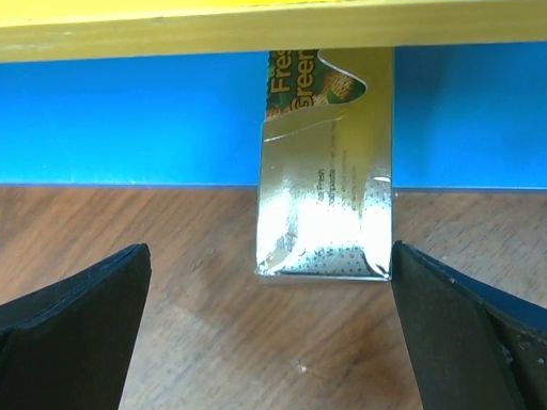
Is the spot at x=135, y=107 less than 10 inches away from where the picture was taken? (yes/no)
Yes

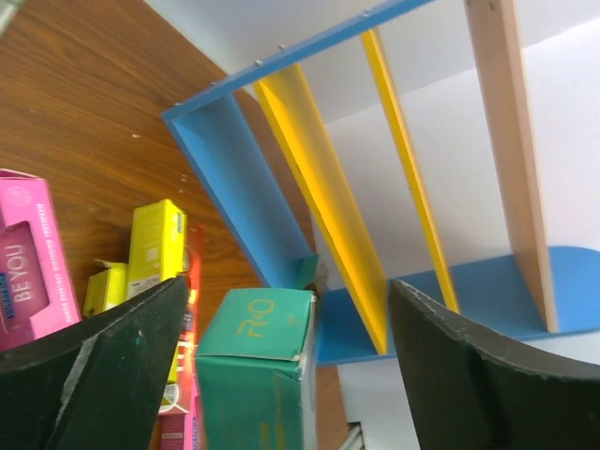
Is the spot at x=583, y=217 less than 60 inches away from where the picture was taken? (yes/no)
Yes

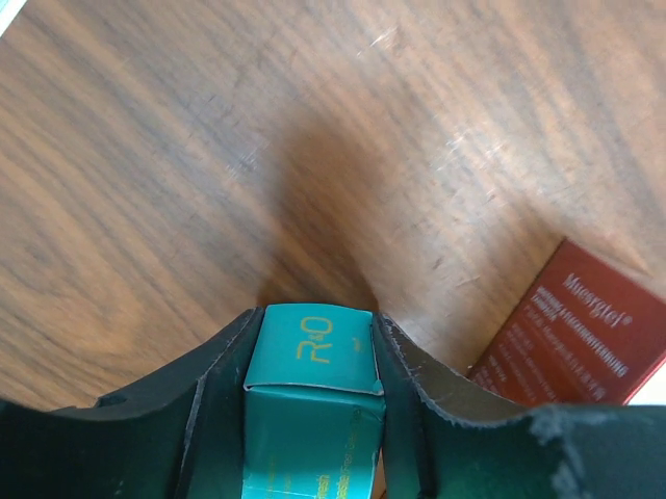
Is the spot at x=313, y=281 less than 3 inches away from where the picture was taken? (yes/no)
No

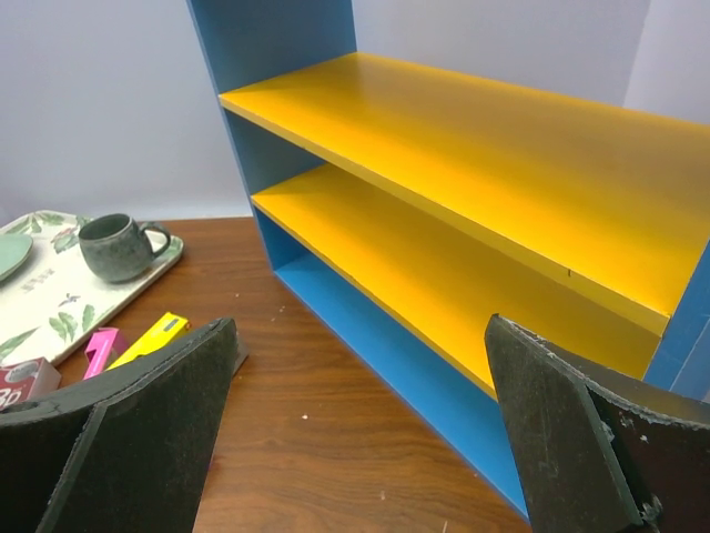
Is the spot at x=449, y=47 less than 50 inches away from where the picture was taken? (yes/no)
Yes

